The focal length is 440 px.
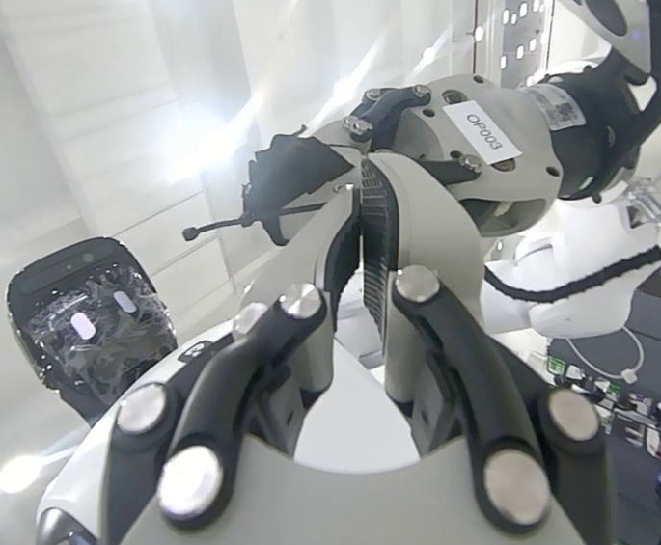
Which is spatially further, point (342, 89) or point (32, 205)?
point (342, 89)

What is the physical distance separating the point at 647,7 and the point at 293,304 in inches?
3.93

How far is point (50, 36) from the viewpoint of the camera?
3.923 m

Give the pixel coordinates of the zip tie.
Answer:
(229,225)

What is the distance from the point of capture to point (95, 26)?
406.2 centimetres

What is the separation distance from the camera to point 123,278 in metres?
0.607

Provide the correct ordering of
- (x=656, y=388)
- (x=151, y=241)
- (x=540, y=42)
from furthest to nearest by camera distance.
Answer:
(x=540, y=42) > (x=151, y=241) > (x=656, y=388)

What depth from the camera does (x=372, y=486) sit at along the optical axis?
0.218ft

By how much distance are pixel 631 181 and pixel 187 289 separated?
6.101 meters

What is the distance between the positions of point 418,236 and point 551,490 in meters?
0.050

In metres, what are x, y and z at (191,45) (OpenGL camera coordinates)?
(-1.641, 2.697, -4.724)

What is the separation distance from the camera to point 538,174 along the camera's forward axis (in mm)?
156

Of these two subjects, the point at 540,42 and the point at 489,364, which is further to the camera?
the point at 540,42

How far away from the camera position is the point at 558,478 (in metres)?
0.067

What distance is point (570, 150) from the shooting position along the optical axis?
0.165m

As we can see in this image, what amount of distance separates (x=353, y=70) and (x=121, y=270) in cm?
591.8

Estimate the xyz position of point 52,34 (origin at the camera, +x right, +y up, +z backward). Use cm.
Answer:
(-267.1, 231.5, -392.3)

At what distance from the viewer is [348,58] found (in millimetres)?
5587
